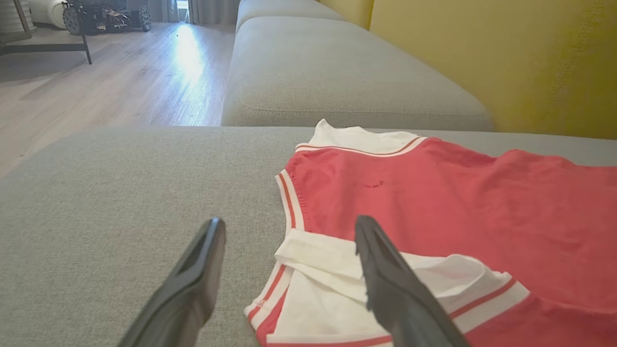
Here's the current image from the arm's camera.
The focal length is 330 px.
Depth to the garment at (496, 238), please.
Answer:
10.6 in
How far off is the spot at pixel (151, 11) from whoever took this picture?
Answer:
129.1 in
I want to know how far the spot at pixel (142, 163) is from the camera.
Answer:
13.6 in
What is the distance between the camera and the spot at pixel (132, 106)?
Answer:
57.1 in
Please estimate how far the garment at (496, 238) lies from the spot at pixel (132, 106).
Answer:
61.1 in
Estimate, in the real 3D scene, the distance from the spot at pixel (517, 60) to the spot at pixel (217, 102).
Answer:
48.9 in
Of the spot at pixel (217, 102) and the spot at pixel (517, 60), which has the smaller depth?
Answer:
The spot at pixel (517, 60)
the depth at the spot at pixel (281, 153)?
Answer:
14.8 in
